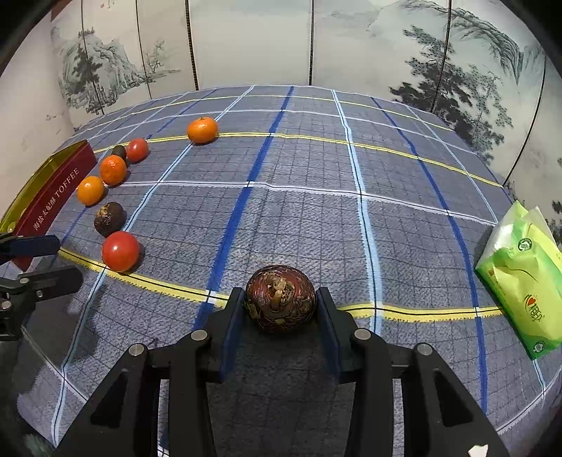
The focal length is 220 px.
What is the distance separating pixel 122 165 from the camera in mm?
198

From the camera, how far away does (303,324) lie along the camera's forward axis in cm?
10.5

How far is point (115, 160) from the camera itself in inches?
7.52

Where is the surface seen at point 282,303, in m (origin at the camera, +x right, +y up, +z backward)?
(0.001, -0.032, -0.101)

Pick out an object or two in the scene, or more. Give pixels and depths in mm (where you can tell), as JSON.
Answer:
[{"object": "blue-grey checked cloth", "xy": [298, 217], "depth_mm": 167}, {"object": "dark brown water chestnut", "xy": [279, 298]}]

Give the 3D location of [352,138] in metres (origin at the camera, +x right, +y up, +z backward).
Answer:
(0.100, 0.135, -0.259)

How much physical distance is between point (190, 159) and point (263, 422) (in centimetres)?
25.9

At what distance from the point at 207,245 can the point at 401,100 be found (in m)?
0.86

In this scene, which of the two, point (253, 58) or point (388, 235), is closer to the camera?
point (388, 235)

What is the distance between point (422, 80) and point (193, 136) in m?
0.81

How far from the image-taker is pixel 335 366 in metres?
0.07

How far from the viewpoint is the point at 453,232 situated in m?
0.16

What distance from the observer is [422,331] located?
10.8 centimetres

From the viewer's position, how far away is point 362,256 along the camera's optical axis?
145mm

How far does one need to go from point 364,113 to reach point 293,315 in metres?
0.40

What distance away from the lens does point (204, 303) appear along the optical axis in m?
0.12

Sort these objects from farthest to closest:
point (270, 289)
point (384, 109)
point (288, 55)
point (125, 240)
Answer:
point (288, 55), point (384, 109), point (125, 240), point (270, 289)

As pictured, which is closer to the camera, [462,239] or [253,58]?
[462,239]
